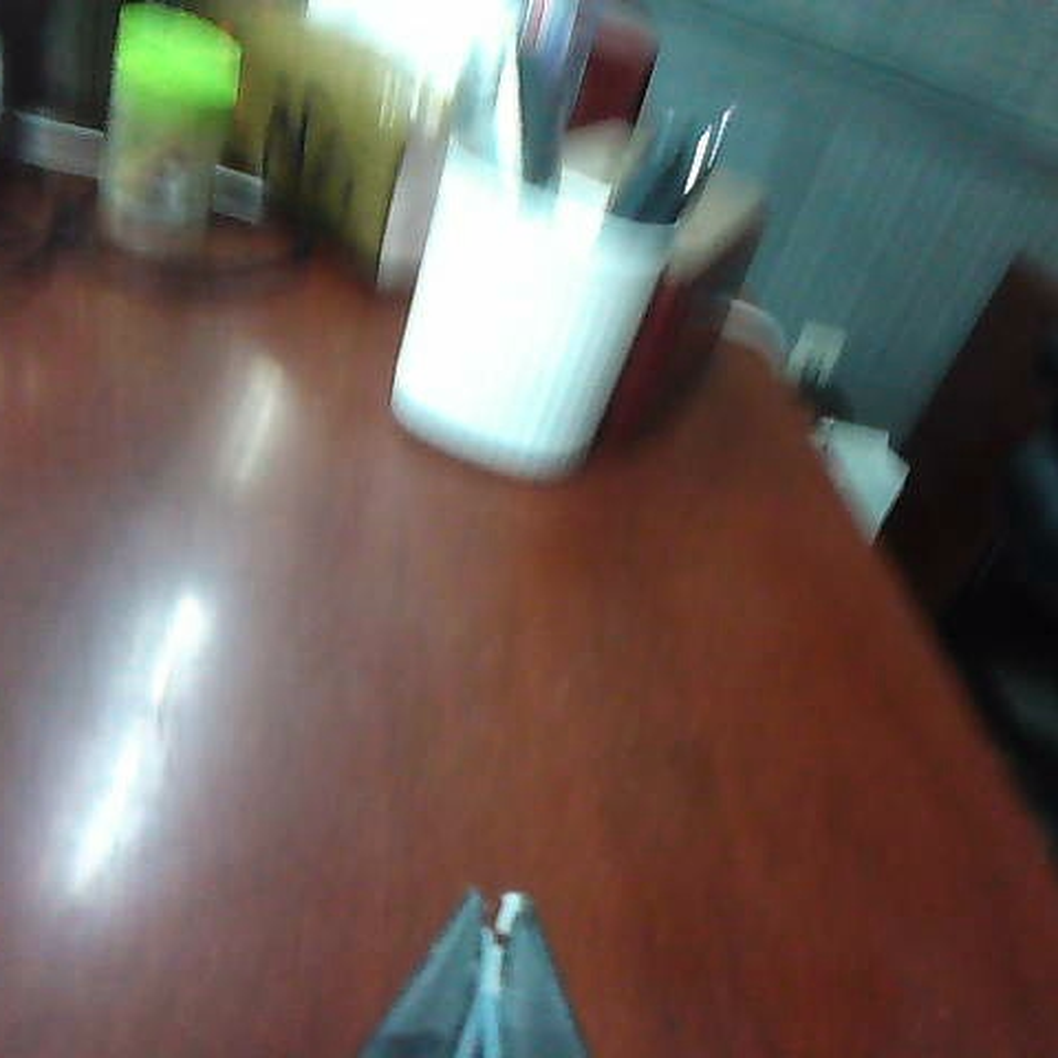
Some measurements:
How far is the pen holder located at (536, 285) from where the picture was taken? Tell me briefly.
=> The pen holder located at (536, 285) appears at a camera distance of 358mm.
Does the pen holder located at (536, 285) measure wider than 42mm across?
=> yep
